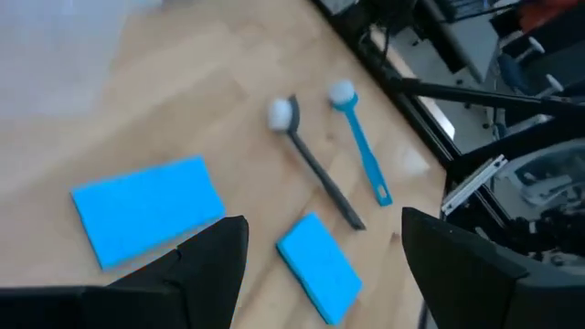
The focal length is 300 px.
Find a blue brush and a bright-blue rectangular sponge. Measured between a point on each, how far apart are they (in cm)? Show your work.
Blue brush: pixel (342, 90), depth ≈ 43.7 cm
Bright-blue rectangular sponge: pixel (141, 206), depth ≈ 23.4 cm
Offset in the image plane ≈ 24.1 cm
Depth offset = 43.7 - 23.4 = 20.3 cm
Distance = √(offset in the image plane² + depth offset²) = √(24.1² + 20.3²) = 31.5 cm
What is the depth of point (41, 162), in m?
0.22
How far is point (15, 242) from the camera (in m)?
0.19
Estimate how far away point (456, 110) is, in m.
3.15
